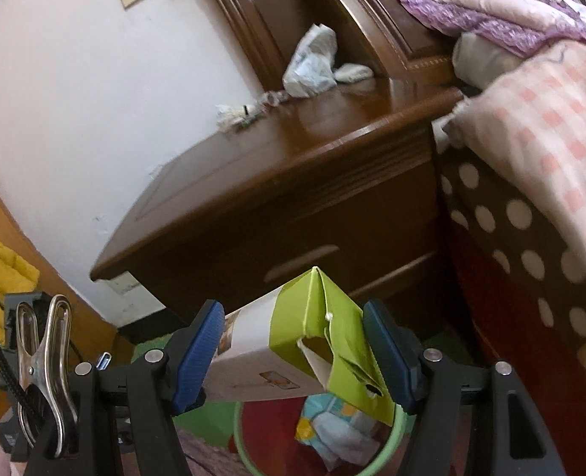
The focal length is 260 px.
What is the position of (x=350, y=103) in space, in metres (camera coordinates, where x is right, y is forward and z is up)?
(0.067, 0.271, 0.157)

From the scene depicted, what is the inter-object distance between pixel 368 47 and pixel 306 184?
28.2 cm

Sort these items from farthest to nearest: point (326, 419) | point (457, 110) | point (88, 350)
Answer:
point (88, 350), point (326, 419), point (457, 110)

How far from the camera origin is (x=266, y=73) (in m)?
0.46

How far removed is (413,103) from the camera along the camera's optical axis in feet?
0.66

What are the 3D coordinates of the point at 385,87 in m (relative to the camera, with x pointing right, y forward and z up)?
(0.118, 0.279, 0.193)

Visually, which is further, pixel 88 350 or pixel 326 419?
pixel 88 350

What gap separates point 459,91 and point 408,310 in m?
0.36

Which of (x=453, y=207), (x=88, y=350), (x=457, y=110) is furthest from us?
(x=88, y=350)

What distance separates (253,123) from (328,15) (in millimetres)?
270

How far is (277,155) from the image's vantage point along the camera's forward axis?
223 mm

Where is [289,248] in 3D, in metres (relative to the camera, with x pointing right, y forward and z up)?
(-0.004, 0.290, -0.012)

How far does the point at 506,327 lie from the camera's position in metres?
0.23

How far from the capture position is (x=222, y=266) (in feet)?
0.94

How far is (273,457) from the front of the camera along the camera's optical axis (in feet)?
1.05

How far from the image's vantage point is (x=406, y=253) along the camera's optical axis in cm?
33.5

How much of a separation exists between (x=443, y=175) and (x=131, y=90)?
0.64 m

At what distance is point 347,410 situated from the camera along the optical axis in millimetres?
379

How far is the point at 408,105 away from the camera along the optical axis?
200 millimetres

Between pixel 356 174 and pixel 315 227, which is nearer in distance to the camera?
pixel 356 174

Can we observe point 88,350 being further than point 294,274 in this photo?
Yes

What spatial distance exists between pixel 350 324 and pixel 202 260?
21.0 centimetres

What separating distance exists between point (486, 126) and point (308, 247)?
0.23m
